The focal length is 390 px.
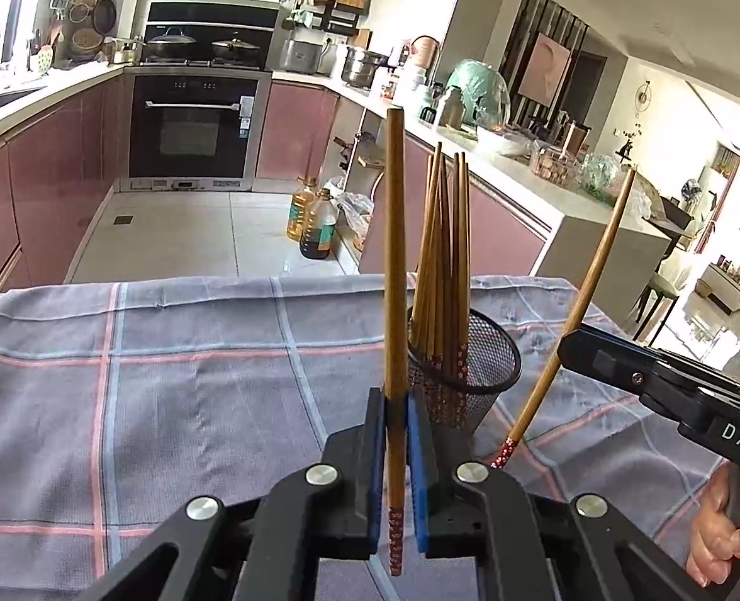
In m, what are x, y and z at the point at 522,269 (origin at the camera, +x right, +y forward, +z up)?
(0.333, 0.801, 0.069)

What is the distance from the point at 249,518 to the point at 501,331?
23.9cm

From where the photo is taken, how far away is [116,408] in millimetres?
237

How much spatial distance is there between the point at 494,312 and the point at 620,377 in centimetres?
33.3

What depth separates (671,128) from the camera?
388.0 centimetres

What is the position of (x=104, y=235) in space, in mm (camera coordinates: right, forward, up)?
(-1350, 1609, 327)

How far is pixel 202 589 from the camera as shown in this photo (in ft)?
0.158

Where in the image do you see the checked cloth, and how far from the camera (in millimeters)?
(75, 384), 237 millimeters

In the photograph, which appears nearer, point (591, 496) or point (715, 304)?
point (591, 496)

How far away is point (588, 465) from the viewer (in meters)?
0.292

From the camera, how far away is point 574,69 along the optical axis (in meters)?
3.197

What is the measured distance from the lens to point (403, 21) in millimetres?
1829

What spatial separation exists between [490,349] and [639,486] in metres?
0.221

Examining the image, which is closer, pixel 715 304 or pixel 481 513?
pixel 481 513

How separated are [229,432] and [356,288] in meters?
0.216

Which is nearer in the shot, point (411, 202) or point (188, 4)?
point (411, 202)

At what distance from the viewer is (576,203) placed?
826 millimetres

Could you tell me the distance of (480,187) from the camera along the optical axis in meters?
0.915

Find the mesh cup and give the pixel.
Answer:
(490, 358)
